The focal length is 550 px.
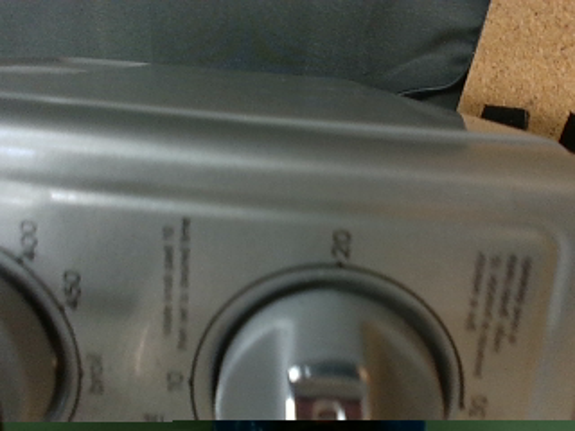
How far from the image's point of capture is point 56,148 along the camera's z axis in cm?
8.1

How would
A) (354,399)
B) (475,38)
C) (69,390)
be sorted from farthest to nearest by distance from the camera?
(475,38) → (69,390) → (354,399)

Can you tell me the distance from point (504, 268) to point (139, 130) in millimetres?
58

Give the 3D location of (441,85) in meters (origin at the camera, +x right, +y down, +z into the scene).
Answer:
(0.092, -0.082, 0.352)

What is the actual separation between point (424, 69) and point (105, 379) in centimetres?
30.5

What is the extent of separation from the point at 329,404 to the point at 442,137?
1.86 inches

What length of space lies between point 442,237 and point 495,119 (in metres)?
0.23

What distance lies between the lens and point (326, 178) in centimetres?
7.9

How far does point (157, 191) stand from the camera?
8.0cm

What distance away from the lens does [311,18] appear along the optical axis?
0.34 m

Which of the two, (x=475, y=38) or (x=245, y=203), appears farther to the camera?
(x=475, y=38)

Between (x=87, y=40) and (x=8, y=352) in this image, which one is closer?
(x=8, y=352)

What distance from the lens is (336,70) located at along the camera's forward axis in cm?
35.1

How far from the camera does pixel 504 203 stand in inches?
3.19

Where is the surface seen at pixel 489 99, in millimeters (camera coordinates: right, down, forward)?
(105, -62, 300)

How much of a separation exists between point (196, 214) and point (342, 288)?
0.03 m

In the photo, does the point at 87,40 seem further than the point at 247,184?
Yes

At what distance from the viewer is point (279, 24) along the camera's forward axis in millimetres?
338

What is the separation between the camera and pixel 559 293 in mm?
84

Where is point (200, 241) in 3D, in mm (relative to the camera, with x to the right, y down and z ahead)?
(-14, 4, 82)

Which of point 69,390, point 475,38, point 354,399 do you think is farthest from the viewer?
point 475,38

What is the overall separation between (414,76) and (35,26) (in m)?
0.24

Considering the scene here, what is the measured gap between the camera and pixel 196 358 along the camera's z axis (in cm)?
8.7
